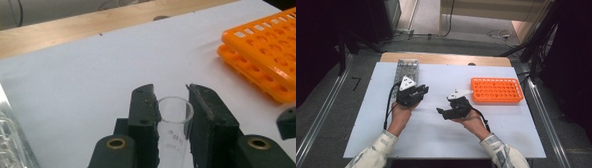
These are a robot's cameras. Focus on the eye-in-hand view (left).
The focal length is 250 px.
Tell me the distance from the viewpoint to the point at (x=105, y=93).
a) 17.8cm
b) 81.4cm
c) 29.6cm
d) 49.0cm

c

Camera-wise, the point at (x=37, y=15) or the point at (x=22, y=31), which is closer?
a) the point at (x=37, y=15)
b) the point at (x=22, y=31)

b

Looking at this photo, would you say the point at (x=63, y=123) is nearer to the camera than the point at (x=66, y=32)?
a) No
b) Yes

b

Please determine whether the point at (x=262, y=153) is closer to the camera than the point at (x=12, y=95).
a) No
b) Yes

b

